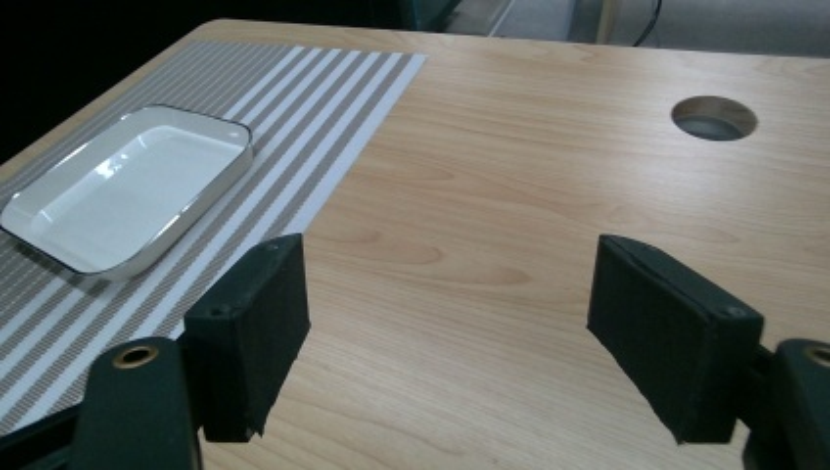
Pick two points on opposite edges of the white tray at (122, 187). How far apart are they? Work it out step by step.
Physical span: about 16.0 cm
Edge pixels: (48, 254), (230, 122)
Span in the image = sqrt((230 - 48)^2 + (254 - 122)^2) = 225 px
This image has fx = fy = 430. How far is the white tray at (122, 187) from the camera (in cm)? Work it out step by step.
Distance = focal length * physical span / span in the image = 430 * 16.0 / 225 = 30.6 cm
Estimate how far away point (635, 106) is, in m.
0.298
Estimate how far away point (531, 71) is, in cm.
34.5
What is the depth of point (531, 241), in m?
0.241
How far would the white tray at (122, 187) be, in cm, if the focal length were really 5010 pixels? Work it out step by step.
Distance = focal length * physical span / span in the image = 5010 * 16.0 / 225 = 356.3 cm
